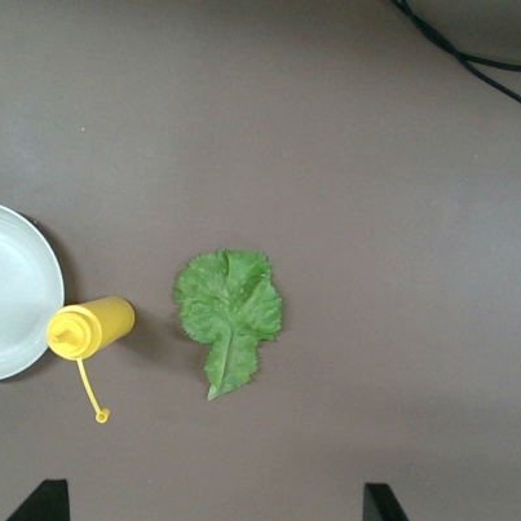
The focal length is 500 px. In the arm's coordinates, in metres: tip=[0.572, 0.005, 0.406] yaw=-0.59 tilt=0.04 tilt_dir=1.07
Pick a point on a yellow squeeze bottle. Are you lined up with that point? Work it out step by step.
Yellow squeeze bottle: at (83, 329)
Going straight down, the gripper lands at: (242, 338)
Error right in the image: about -0.131 m
Error up in the image: about 0.027 m
Image right, in the arm's axes = (cos(yaw), sin(yaw)) = (cos(-0.59), sin(-0.59)) = (0.831, -0.556)
Image up, in the arm's axes = (-sin(yaw), cos(yaw)) = (0.556, 0.831)
Move = error right * image right + error up * image up = -0.131 * (0.831, -0.556) + 0.027 * (0.556, 0.831) = (-0.094, 0.095) m
New position = tip + move = (0.572, 0.005) + (-0.094, 0.095) = (0.478, 0.100) m
Distance to move = sqrt((-0.094)^2 + 0.095^2) = 0.134 m
Lined up (within 0.02 m)? 0.134 >= 0.02, so no
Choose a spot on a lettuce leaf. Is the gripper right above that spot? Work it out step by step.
Lettuce leaf: at (229, 300)
Going straight down, the gripper lands at: (242, 338)
Error right in the image: about -0.013 m
Error up in the image: about 0.042 m
Image right, in the arm's axes = (cos(yaw), sin(yaw)) = (cos(-0.59), sin(-0.59)) = (0.831, -0.556)
Image up, in the arm's axes = (-sin(yaw), cos(yaw)) = (0.556, 0.831)
Move = error right * image right + error up * image up = -0.013 * (0.831, -0.556) + 0.042 * (0.556, 0.831) = (0.013, 0.042) m
New position = tip + move = (0.572, 0.005) + (0.013, 0.042) = (0.585, 0.047) m
Distance to move = sqrt(0.013^2 + 0.042^2) = 0.044 m
Lined up (within 0.02 m)? 0.044 >= 0.02, so no
